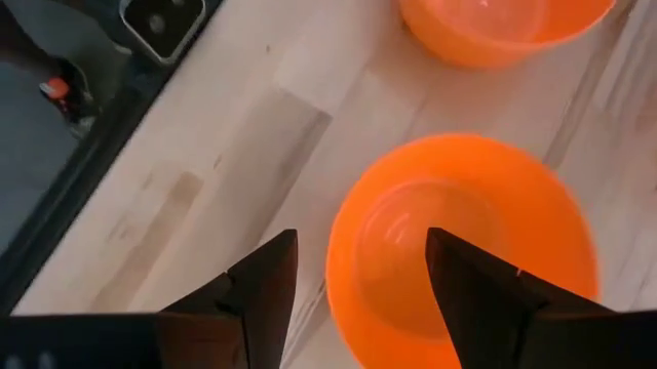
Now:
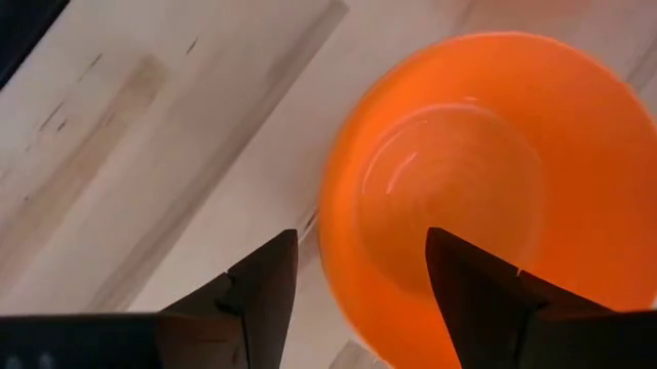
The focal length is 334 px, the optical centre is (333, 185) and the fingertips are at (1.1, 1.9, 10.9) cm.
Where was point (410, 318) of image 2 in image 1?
[411, 356]
